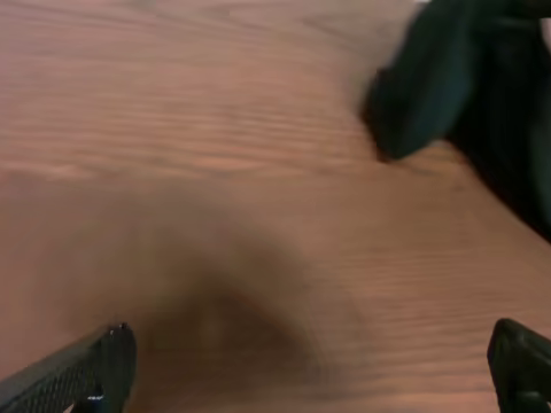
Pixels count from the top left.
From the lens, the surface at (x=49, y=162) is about 10.9 inches away.
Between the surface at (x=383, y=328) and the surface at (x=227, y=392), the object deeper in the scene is the surface at (x=383, y=328).
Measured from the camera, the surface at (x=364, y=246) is 10.6 inches away.
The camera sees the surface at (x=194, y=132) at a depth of 12.3 inches.
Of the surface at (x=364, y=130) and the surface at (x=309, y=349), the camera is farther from the surface at (x=364, y=130).
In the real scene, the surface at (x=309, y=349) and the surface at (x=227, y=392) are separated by 2.0 inches, point to point.
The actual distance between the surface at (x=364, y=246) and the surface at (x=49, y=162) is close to 9.2 inches.
